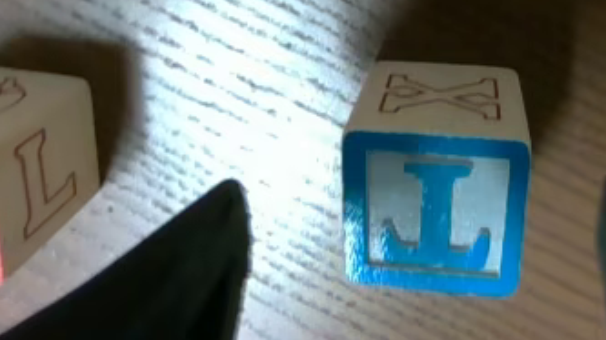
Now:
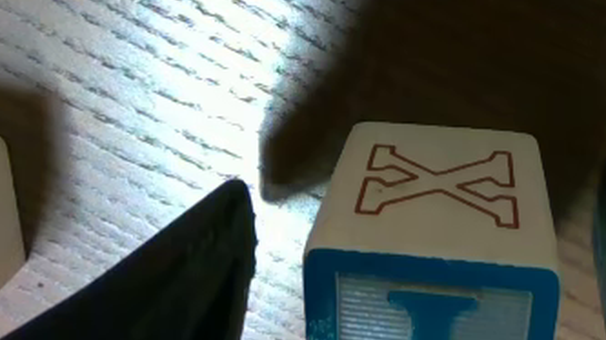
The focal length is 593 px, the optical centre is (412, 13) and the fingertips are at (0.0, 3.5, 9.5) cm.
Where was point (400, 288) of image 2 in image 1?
[413, 160]
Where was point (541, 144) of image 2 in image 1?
[519, 74]
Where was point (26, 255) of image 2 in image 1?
[100, 182]
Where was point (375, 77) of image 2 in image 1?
[392, 25]
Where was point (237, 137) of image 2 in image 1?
[279, 77]
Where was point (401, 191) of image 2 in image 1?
[412, 100]
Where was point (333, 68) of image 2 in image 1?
[357, 18]
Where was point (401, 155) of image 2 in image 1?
[411, 80]
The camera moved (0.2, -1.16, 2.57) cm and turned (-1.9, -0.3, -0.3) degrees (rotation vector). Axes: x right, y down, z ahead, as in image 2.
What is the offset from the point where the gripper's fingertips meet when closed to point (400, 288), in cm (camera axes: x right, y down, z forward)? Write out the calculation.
Match in image 1: (413, 160)
Lens distortion: small
With the camera's turn undone = (413, 160) rotated by (1.9, 0.3, 0.3) degrees = (415, 139)
Shift in y = 139 - 288 = -149 px
Pixels from centre = 139 - 13 = 126 px
Depth = (focal length * move down - pixels from centre * move ahead) / shift = (593 * (-1.16) - 126 * 2.57) / (-149) = (-687.88 - 323.82) / (-149) = -1011.7 / (-149) = 6.8 cm
Right of the camera = (x - centre x) * depth / focal length = (400 - 412) * 6.8 / 593 = -0.1 cm
Down from the camera = (y - centre y) * depth / focal length = (288 - 13) * 6.8 / 593 = 3.2 cm
Offset = (right, down, depth) - fingertips = (-0.1, 3.2, 6.8) - (0.0, 3.5, 9.5) = (-0.1, -0.3, -2.7) cm
Between the fingers? maybe
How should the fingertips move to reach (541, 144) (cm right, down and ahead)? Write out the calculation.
Match in image 1: (519, 74)
Lens distortion: small
With the camera's turn undone = (519, 74) rotated by (1.9, 0.3, 0.3) degrees = (522, 55)
Shift in y = 55 - 144 = -89 px
Pixels from centre = 55 - 13 = 42 px
Depth = (focal length * move down - pixels from centre * move ahead) / shift = (593 * (-1.16) - 42 * 2.57) / (-89) = (-687.88 - 107.94) / (-89) = -795.82 / (-89) = 8.9 cm
Right of the camera = (x - centre x) * depth / focal length = (541 - 412) * 8.9 / 593 = 1.9 cm
Down from the camera = (y - centre y) * depth / focal length = (144 - 13) * 8.9 / 593 = 2.0 cm
Offset = (right, down, depth) - fingertips = (1.9, 2.0, 8.9) - (0.0, 3.5, 9.5) = (1.9, -1.5, -0.6) cm
Between the fingers? maybe
